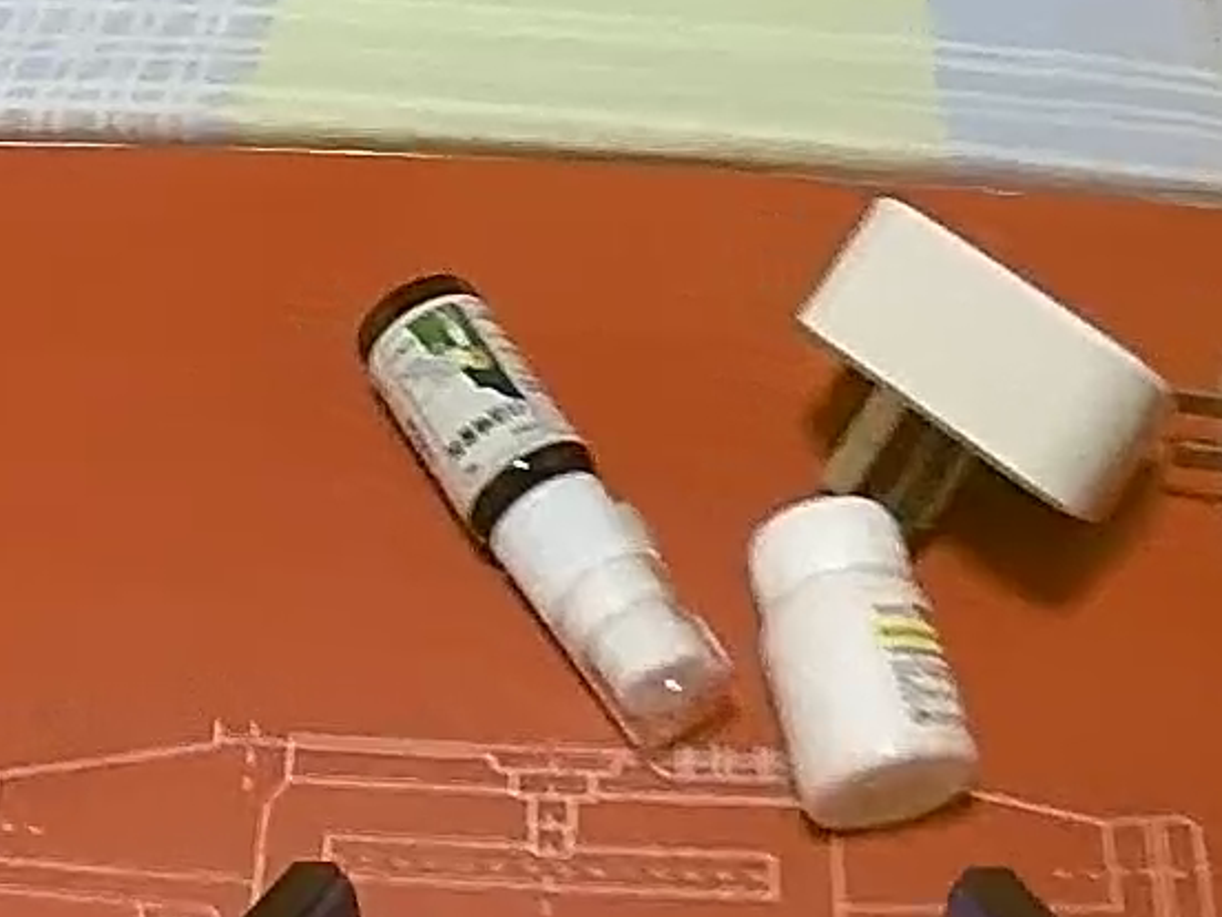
Input: Turn the picture a quarter turn clockwise: would the white plug adapter be above or below the spray bottle at (512,488)?
(1) above
(2) below
Output: (2)
Input: If only the right half of the picture were kept, would the white pill bottle at (862,663) be cropped out?
(1) yes
(2) no
Output: (2)
Input: From the camera's view, to catch the white plug adapter before it topples sideways into the spray bottle at (512,488), put the support on its left or right side?
(1) left
(2) right
Output: (1)
